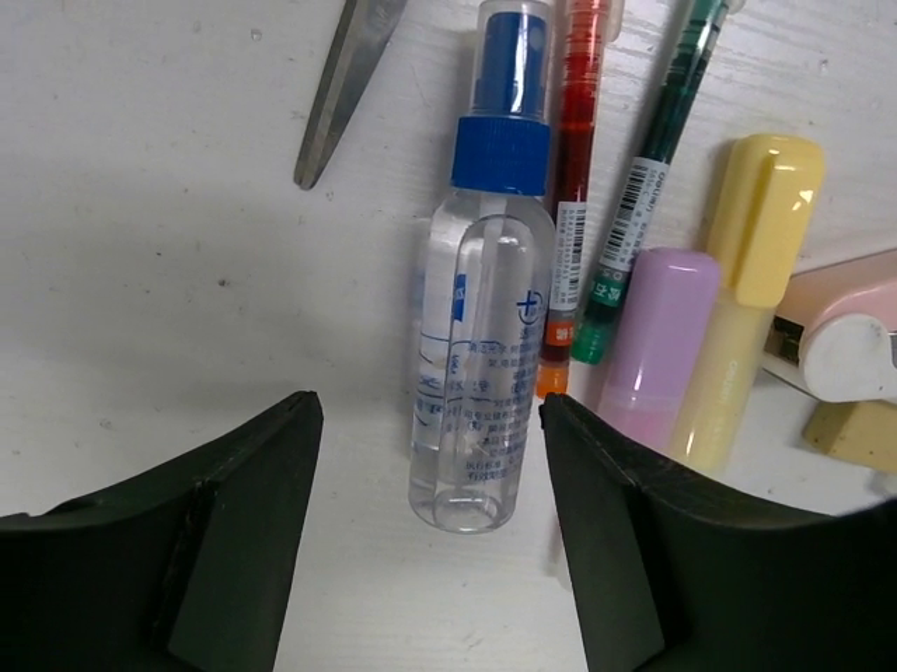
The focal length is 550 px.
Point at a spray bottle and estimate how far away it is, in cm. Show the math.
Pixel: (475, 380)
Edges: (426, 256), (552, 274)
Span in the image = sqrt((552 - 426)^2 + (274 - 256)^2) = 127 px
Real span ≈ 3.2 cm
Depth = focal length * real span / span in the image = 550 * 3.2 / 127 = 13.9 cm
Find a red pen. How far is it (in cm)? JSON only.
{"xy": [578, 140], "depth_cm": 14.0}
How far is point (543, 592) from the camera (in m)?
0.197
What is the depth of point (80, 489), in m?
0.164
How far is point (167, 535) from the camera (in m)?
0.070
